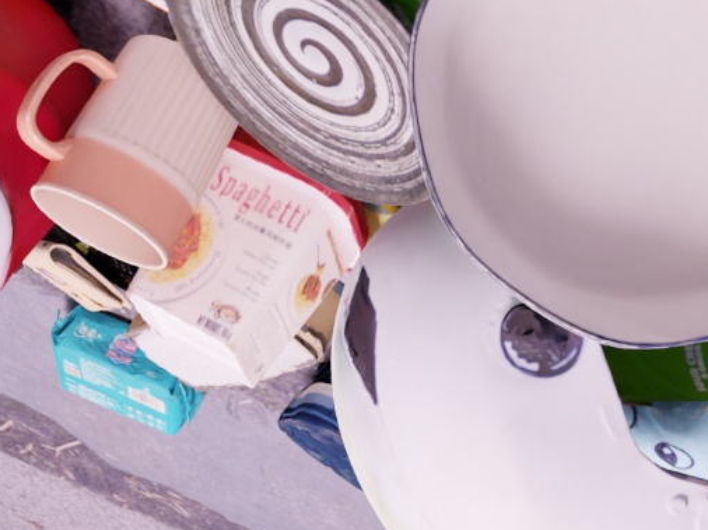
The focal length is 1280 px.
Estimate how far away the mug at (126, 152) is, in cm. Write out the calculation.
Edge pixels: (170, 39), (70, 234)
Physical size across the view: about 12.2 cm
Size in the image = sqrt((170 - 70)^2 + (234 - 39)^2) = 219 px
Distance = focal length * physical size / size in the image = 1280 * 12.2 / 219 = 71.3 cm
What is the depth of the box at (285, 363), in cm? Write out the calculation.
Edge pixels: (127, 335), (339, 300)
Physical size across the view: about 15.7 cm
Size in the image = sqrt((339 - 127)^2 + (335 - 300)^2) = 215 px
Distance = focal length * physical size / size in the image = 1280 * 15.7 / 215 = 93.5 cm
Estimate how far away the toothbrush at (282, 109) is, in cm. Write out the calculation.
Edge pixels: (181, 43), (409, 45)
Physical size across the view: about 13.4 cm
Size in the image = sqrt((409 - 181)^2 + (45 - 43)^2) = 228 px
Distance = focal length * physical size / size in the image = 1280 * 13.4 / 228 = 75.2 cm
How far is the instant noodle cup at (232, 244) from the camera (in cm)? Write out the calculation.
Edge pixels: (312, 182), (184, 381)
Physical size across the view: about 14.4 cm
Size in the image = sqrt((312 - 184)^2 + (381 - 182)^2) = 237 px
Distance = focal length * physical size / size in the image = 1280 * 14.4 / 237 = 77.8 cm
